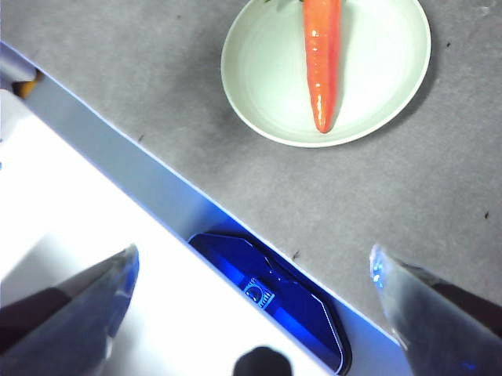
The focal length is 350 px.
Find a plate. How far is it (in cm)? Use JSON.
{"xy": [386, 33], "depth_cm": 35.2}
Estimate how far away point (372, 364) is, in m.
0.96
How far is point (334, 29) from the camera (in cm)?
33.8
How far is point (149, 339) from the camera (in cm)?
33.9
